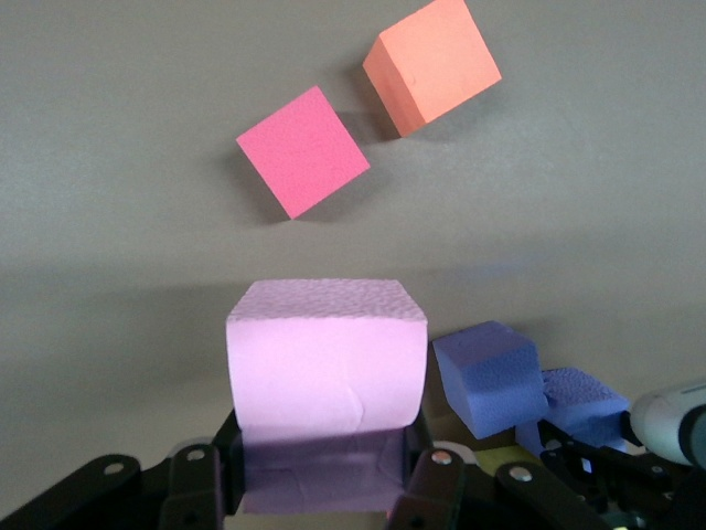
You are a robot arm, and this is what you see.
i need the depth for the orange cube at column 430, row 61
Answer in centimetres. 26.8 centimetres, roughly.
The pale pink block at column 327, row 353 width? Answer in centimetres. It's about 5.9 centimetres across.
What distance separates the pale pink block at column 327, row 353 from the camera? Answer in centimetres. 12.6 centimetres from the camera.
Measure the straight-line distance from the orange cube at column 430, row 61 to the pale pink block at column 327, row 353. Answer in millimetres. Estimated: 217 millimetres.
